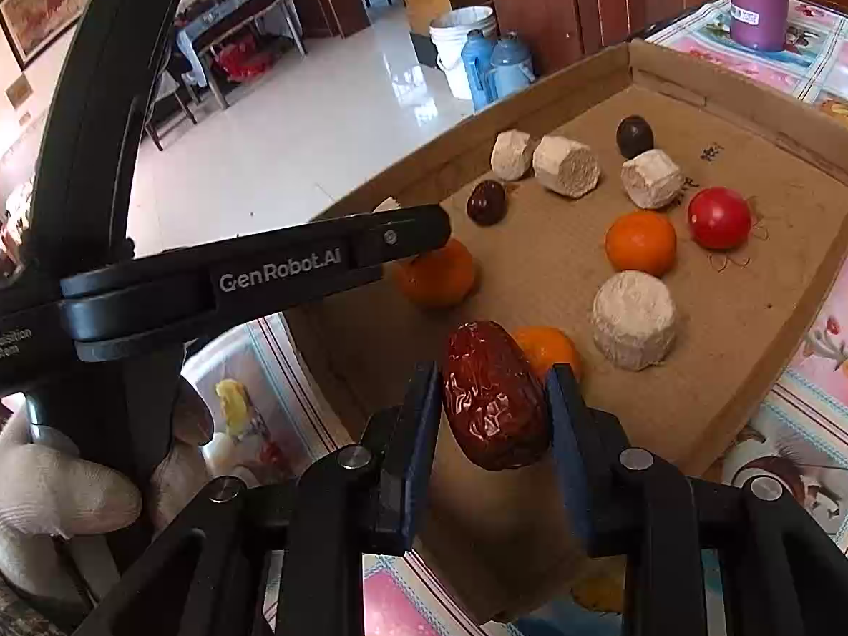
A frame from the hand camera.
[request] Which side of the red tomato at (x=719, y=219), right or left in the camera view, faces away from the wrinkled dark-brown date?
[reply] right
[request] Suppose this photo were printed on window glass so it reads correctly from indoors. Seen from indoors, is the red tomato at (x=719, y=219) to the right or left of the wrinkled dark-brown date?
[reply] right
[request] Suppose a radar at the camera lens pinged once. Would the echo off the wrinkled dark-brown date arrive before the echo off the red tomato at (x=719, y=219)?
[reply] yes
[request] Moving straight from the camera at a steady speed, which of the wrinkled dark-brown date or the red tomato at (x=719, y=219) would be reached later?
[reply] the red tomato
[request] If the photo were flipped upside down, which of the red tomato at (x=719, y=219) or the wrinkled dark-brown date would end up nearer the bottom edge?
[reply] the red tomato
